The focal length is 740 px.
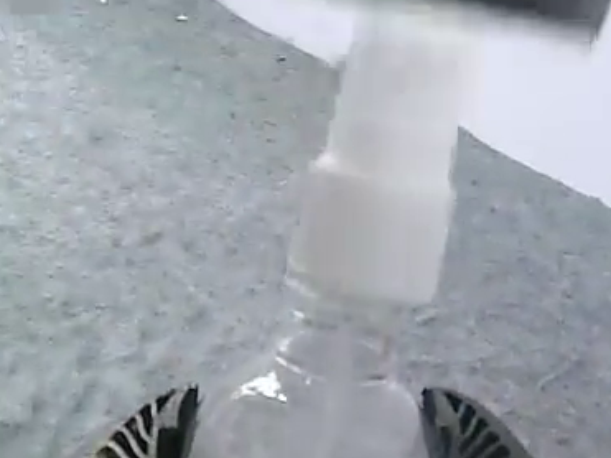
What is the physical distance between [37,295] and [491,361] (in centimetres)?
20.3

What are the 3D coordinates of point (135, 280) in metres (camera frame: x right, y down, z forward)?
(-0.078, 0.024, 0.344)

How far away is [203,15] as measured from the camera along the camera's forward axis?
2.092 feet

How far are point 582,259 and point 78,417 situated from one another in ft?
0.917

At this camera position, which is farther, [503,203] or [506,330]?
[503,203]

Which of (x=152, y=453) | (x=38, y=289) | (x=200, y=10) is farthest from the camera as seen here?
(x=200, y=10)

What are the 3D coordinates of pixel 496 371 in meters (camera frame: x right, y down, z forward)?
(0.085, 0.064, 0.327)

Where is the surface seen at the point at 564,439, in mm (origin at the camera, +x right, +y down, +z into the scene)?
(106, 86, 298)

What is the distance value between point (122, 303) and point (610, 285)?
254 mm

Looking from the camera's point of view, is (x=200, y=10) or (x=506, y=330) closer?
(x=506, y=330)

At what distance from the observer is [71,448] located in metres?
0.265

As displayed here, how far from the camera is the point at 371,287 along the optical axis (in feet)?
0.371

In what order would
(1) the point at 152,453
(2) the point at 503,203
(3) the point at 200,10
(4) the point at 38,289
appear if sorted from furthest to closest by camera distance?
(3) the point at 200,10
(2) the point at 503,203
(4) the point at 38,289
(1) the point at 152,453

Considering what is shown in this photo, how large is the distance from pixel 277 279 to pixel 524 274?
13.5cm

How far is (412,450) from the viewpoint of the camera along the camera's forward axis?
0.125 m

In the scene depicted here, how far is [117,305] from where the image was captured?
12.97 inches

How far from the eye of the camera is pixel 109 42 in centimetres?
56.6

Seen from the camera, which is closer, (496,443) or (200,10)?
(496,443)

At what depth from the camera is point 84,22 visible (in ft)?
1.936

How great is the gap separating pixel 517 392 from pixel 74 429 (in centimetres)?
18.2

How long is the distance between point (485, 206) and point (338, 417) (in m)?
0.342

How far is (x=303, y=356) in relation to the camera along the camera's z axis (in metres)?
0.121

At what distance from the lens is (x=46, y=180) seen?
0.404 m
